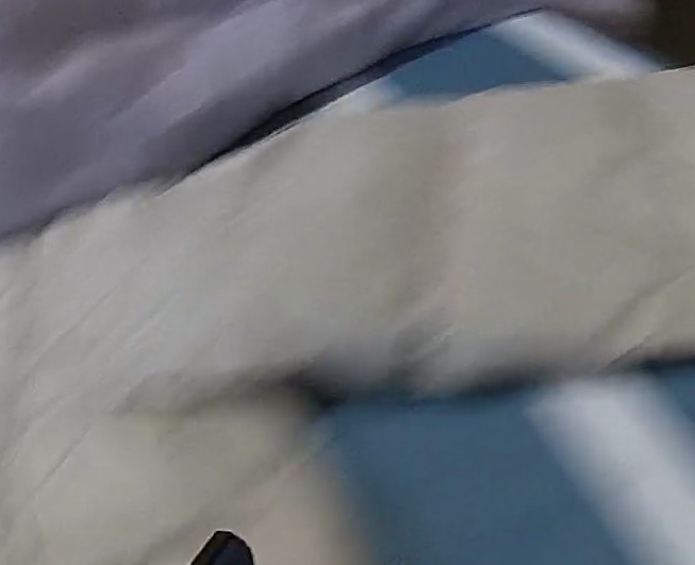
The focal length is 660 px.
1. distance from camera to the surface at (x=214, y=86)?
0.418m
2. distance from camera to the surface at (x=628, y=83)?
0.298m
3. distance from camera to the surface at (x=281, y=505)?
0.201m
4. distance from camera to the surface at (x=525, y=433)?
0.213m
5. distance from camera to the surface at (x=288, y=549)?
0.188m
6. distance from camera to the surface at (x=136, y=333)?
0.279m
7. Camera distance of the surface at (x=594, y=361)?
0.208m
